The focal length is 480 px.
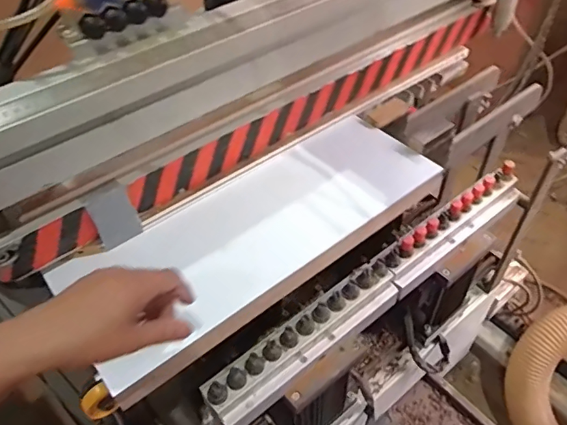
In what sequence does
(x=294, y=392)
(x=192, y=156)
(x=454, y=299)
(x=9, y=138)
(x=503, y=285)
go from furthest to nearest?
1. (x=503, y=285)
2. (x=454, y=299)
3. (x=294, y=392)
4. (x=192, y=156)
5. (x=9, y=138)

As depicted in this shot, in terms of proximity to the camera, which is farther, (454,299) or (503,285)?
(503,285)

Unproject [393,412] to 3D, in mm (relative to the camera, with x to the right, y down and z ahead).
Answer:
(267, 487, 1154)

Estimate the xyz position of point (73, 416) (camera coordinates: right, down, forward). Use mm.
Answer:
(-573, 557, 1296)

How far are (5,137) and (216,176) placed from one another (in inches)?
10.82

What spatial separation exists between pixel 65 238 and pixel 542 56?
1.78 metres

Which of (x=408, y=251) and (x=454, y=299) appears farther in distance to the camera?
(x=454, y=299)

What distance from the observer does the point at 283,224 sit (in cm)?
63.3

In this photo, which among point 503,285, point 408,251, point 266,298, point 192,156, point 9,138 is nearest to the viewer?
point 9,138

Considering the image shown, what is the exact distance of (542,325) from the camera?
1.28 meters

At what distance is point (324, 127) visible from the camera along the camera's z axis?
76.2 centimetres

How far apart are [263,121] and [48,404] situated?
3.474 ft

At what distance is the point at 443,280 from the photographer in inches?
33.34

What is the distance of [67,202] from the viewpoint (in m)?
0.57

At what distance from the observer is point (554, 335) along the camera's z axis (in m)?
1.24

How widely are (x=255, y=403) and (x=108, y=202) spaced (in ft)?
1.12

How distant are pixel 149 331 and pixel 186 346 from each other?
0.15 m

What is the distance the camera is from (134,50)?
530mm

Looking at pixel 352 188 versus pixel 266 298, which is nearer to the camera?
pixel 266 298

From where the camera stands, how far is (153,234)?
62.7 cm

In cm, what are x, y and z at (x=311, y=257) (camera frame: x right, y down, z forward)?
(3.5, 5.6, 59.5)

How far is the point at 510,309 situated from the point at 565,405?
11.06 inches

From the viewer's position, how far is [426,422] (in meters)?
1.14
